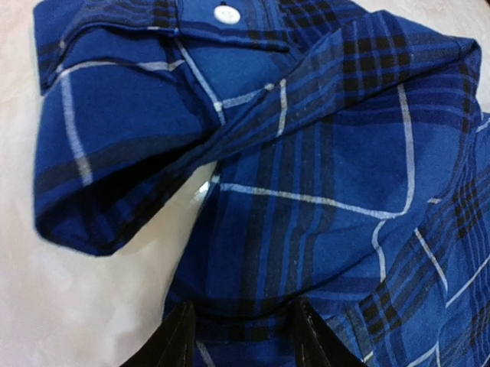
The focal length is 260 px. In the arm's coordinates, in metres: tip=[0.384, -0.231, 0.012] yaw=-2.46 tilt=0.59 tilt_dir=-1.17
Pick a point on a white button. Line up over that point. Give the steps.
White button: pixel (227, 14)
Going straight down, the gripper lands at: (244, 314)
Error right in the picture ~ -0.009 m
Error up in the picture ~ 0.130 m
Picture right, in the arm's axes = (cos(yaw), sin(yaw)) = (cos(-2.46), sin(-2.46)) = (-0.777, -0.630)
Picture up, in the arm's axes = (-sin(yaw), cos(yaw)) = (0.630, -0.777)
Move = error right * picture right + error up * picture up = -0.009 * (-0.777, -0.630) + 0.130 * (0.630, -0.777) = (0.089, -0.095) m
New position = tip + move = (0.384, -0.231) + (0.089, -0.095) = (0.473, -0.326) m
Distance to move = sqrt(0.089**2 + (-0.095)**2) = 0.130 m
Lined up before moving (within 0.02 m)? 0.130 >= 0.02, so no
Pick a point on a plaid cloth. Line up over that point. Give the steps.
Plaid cloth: pixel (341, 121)
Going straight down, the gripper lands at: (244, 314)
Error right in the picture ~ 0.049 m
Error up in the picture ~ 0.083 m
Picture right, in the arm's axes = (cos(yaw), sin(yaw)) = (cos(-2.46), sin(-2.46)) = (-0.777, -0.630)
Picture up, in the arm's axes = (-sin(yaw), cos(yaw)) = (0.630, -0.777)
Move = error right * picture right + error up * picture up = 0.049 * (-0.777, -0.630) + 0.083 * (0.630, -0.777) = (0.014, -0.095) m
New position = tip + move = (0.384, -0.231) + (0.014, -0.095) = (0.398, -0.326) m
Distance to move = sqrt(0.014**2 + (-0.095)**2) = 0.096 m
Lined up before moving (within 0.02 m)? 0.096 >= 0.02, so no
